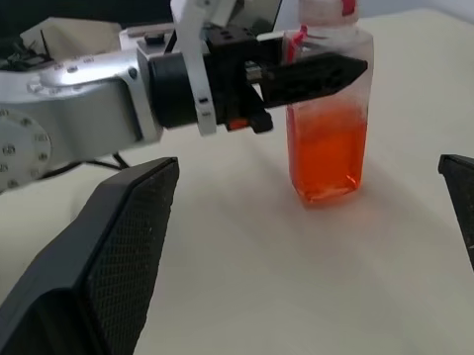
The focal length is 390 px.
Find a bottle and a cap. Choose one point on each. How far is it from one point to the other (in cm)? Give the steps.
Bottle: at (326, 127), depth ≈ 29.0 cm
Cap: at (326, 6), depth ≈ 25.2 cm
Difference across the image ≈ 7.8 cm
Depth difference = 29.0 − 25.2 = 3.8 cm
Total distance = √(difference across the image² + depth difference²) = √(7.8² + 3.8²) = 8.7 cm
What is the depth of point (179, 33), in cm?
22.7
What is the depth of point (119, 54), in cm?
23.9
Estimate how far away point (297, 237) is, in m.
0.297
